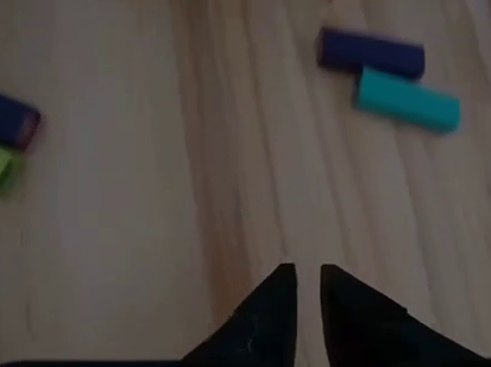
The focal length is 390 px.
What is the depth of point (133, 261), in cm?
22.0
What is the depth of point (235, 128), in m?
0.246
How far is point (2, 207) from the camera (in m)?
0.211
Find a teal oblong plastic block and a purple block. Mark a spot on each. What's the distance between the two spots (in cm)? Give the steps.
Teal oblong plastic block: pixel (389, 95), depth ≈ 25.8 cm
Purple block: pixel (348, 51), depth ≈ 25.7 cm
Difference in the image plane ≈ 4.0 cm
Depth difference = 25.8 - 25.7 = 0.1 cm
Total distance = √(difference in the image plane² + depth difference²) = √(4.0² + 0.1²) = 4.0 cm
